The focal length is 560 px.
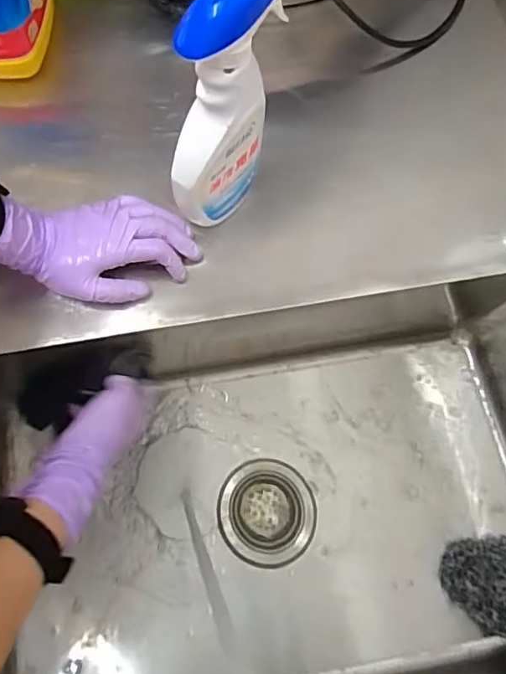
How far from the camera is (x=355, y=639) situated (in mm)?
690

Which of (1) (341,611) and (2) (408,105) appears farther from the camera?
(1) (341,611)

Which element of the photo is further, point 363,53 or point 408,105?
point 363,53

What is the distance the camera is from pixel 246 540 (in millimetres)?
718

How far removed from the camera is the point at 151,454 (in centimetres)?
71.9

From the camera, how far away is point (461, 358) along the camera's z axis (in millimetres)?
774

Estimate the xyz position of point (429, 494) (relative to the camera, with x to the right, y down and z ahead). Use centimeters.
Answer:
(20.6, 17.9, 73.6)

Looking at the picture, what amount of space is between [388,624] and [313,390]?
10.22 inches

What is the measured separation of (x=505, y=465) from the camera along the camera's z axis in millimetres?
749

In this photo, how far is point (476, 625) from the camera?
0.70 meters

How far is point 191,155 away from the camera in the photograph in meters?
0.43

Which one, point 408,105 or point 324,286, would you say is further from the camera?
point 408,105

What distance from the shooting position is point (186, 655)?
67.2 centimetres

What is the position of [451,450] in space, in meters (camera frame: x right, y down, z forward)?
(0.239, 0.130, 0.751)

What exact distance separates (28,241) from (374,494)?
20.01 inches

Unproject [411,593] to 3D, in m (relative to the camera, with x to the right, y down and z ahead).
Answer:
(0.174, 0.278, 0.711)

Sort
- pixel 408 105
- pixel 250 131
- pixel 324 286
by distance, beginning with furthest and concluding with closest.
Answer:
pixel 408 105, pixel 324 286, pixel 250 131

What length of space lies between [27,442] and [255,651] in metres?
0.35

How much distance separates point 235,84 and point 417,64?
0.33 m

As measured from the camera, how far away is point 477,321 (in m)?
0.72

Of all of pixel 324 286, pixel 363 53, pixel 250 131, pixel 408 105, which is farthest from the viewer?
pixel 363 53

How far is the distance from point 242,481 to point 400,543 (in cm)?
19.3

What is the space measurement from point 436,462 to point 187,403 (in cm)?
31.3
